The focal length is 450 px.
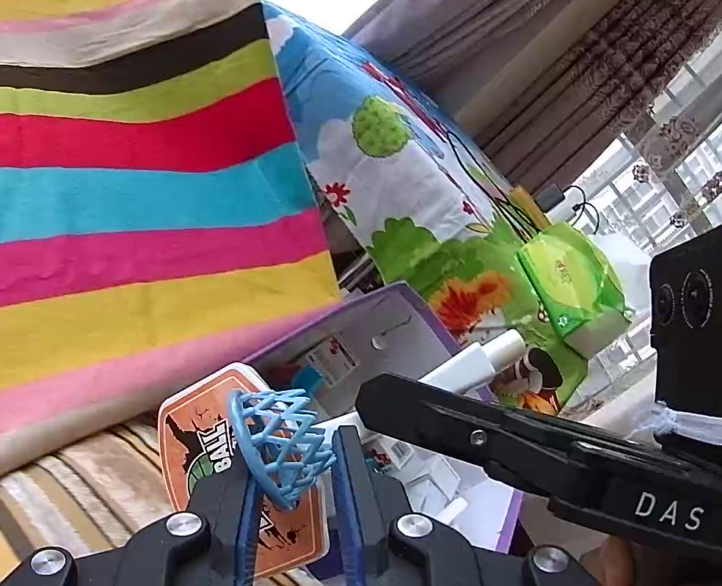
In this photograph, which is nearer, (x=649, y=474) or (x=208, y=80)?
(x=649, y=474)

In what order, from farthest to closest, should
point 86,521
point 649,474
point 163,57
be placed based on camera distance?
point 163,57, point 86,521, point 649,474

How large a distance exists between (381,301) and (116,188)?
0.926 feet

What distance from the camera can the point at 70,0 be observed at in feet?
1.10

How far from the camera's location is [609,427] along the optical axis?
1328 millimetres

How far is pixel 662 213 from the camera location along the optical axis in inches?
52.00

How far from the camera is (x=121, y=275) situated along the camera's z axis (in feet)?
0.78

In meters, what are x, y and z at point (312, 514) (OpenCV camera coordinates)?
(-0.012, 0.058, 0.109)

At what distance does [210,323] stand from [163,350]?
43 mm

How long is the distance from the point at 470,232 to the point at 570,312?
0.464 feet

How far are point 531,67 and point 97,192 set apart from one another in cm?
125.4

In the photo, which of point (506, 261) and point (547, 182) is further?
point (547, 182)

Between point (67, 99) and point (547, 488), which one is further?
point (67, 99)

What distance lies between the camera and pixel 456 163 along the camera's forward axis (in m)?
0.63

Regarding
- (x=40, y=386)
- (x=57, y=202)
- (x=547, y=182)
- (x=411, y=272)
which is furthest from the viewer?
(x=547, y=182)

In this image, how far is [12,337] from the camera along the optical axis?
16.5 centimetres

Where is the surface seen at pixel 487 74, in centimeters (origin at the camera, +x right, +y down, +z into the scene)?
(35.2, -57.8, 107.5)

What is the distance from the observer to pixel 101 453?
157 mm

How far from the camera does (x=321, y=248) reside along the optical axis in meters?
0.40

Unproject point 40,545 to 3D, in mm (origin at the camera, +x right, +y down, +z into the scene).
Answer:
(-99, 80, 100)

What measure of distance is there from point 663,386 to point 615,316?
319mm

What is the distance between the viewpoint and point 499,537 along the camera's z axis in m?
0.34

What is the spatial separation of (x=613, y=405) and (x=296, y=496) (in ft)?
5.27
